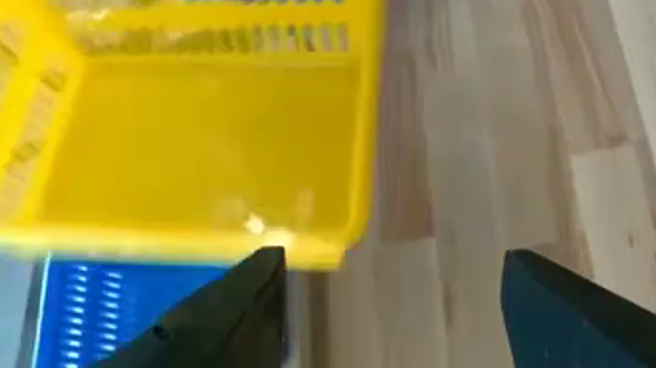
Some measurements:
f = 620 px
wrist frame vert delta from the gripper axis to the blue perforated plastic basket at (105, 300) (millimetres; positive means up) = -169
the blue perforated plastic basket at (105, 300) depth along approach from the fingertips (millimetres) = 266
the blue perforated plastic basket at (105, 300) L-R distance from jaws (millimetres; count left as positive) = 177
